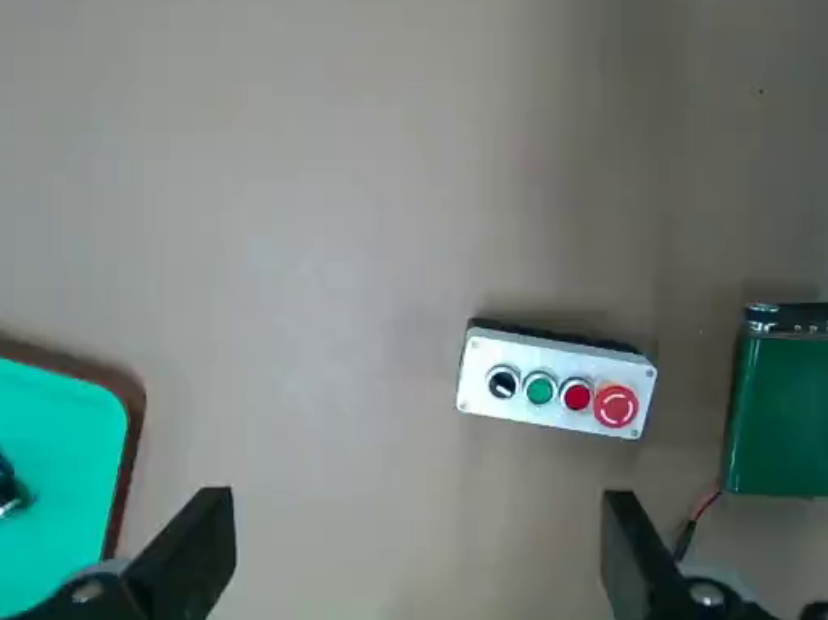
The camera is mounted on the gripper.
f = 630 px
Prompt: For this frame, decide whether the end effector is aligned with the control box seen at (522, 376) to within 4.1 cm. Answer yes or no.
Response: no

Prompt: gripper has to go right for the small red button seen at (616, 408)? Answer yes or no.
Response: yes

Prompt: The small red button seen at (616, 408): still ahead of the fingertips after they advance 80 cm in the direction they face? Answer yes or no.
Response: no

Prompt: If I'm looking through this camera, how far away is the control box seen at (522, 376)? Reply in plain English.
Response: Close to 55.4 cm.

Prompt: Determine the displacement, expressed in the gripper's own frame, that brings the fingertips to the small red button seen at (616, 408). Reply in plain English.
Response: Move the gripper 14.2 cm right, 9.5 cm down and 38.2 cm forward.

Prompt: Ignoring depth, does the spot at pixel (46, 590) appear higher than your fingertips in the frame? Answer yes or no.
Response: No.

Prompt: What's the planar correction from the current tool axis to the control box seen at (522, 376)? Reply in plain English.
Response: To line the gripper up with the control box seen at (522, 376) in its own frame, it should move 6.1 cm right and 6.9 cm down.

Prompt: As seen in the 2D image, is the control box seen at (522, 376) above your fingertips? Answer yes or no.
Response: Yes.

